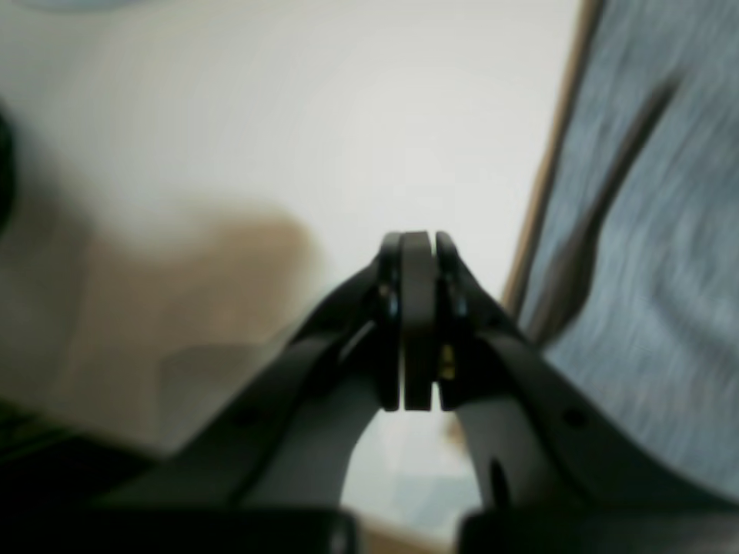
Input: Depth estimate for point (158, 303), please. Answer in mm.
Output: Point (158, 303) sits about 198 mm away.
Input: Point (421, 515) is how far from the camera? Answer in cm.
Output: The depth is 16.5 cm.
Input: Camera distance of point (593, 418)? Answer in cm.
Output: Close to 5.9 cm.
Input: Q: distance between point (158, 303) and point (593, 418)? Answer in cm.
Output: roughly 18.8 cm
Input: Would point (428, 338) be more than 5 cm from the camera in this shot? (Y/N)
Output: Y
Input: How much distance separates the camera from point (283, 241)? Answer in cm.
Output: 18.5 cm or so.
